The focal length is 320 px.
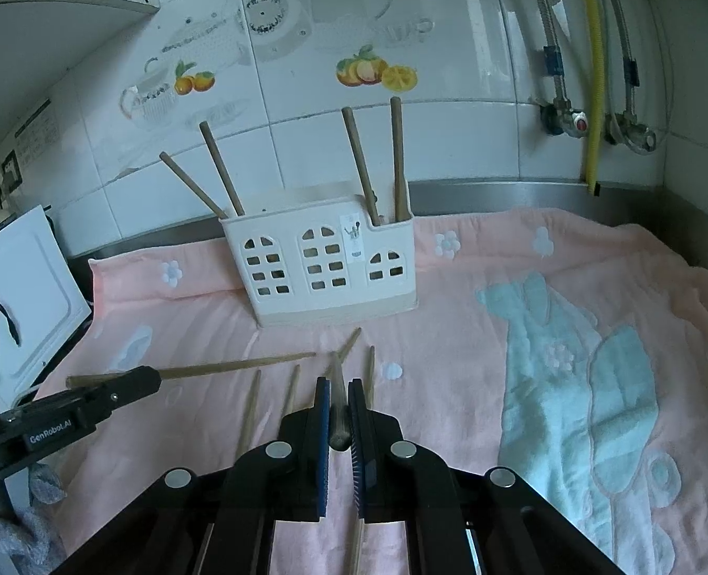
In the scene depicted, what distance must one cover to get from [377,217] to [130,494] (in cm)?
34.9

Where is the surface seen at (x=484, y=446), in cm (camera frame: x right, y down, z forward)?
(10.1, 11.8, 20.9)

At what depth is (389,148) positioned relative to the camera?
0.396 metres

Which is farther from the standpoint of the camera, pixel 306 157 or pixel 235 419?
pixel 306 157

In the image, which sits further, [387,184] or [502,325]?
[387,184]

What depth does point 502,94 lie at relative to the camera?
1.111 feet

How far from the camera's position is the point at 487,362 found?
28.3cm

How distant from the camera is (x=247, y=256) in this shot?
324mm

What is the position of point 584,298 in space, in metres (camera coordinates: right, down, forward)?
(0.293, 0.009, 0.333)

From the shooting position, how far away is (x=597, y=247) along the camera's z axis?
0.368m

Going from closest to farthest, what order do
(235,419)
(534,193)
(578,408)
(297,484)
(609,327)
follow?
1. (297,484)
2. (578,408)
3. (235,419)
4. (609,327)
5. (534,193)

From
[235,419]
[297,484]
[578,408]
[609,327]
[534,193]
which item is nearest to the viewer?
[297,484]

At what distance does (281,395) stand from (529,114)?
46.3cm

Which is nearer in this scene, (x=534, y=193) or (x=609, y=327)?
(x=609, y=327)

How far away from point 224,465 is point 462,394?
20.9 cm

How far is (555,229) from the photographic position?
15.38 inches

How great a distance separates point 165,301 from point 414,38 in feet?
1.773

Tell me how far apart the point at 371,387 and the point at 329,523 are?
0.416 feet

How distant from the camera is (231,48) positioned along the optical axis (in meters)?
0.320

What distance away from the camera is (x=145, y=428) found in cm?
25.5

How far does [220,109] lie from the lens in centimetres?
36.8

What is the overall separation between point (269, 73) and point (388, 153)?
0.631 ft

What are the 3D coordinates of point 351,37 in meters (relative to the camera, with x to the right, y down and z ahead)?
(0.003, -0.314, 0.315)
